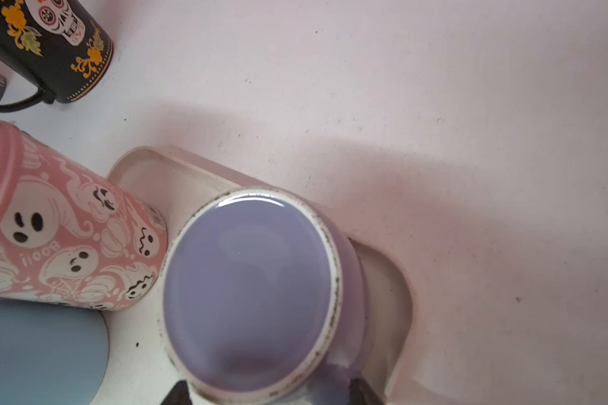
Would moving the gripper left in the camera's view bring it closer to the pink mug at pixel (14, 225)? Yes
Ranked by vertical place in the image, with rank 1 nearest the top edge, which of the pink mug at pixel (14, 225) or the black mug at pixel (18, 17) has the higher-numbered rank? The pink mug
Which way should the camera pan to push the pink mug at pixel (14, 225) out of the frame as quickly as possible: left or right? Right
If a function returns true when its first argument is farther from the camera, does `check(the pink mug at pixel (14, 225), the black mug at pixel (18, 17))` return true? No
